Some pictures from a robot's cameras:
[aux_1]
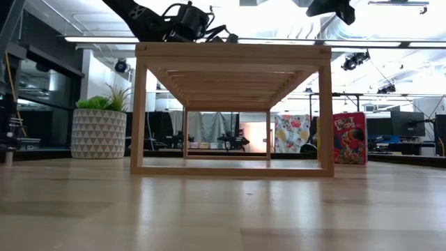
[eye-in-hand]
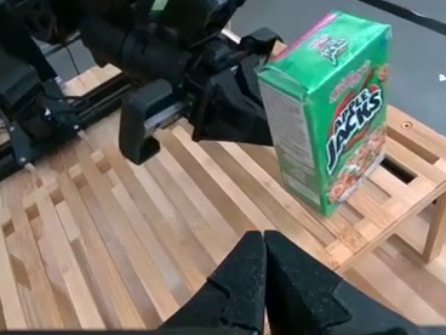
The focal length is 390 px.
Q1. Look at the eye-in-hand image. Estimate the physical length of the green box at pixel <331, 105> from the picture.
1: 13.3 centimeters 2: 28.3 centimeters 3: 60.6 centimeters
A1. 1

